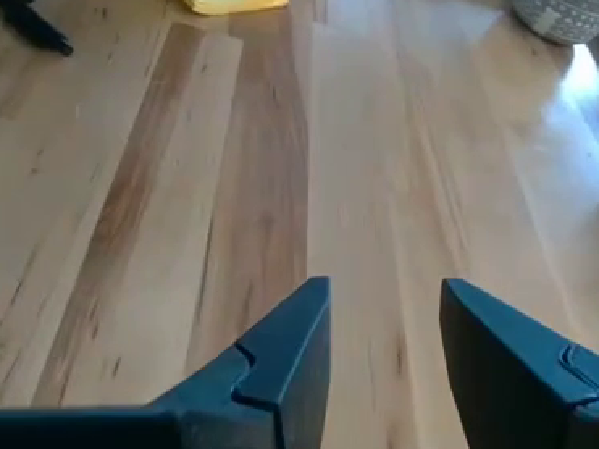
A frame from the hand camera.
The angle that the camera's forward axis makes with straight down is 42°.
